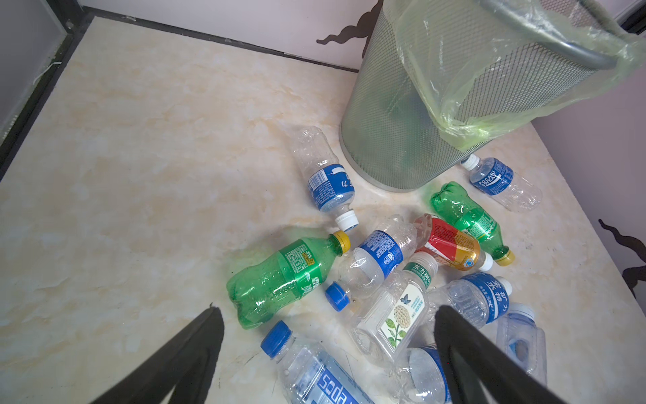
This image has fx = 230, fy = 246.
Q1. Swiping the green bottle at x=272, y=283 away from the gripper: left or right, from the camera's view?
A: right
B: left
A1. B

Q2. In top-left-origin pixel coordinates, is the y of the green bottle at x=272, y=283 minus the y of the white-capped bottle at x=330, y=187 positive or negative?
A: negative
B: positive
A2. B

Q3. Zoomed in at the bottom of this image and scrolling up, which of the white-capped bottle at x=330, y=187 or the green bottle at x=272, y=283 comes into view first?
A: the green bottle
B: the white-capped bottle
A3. A

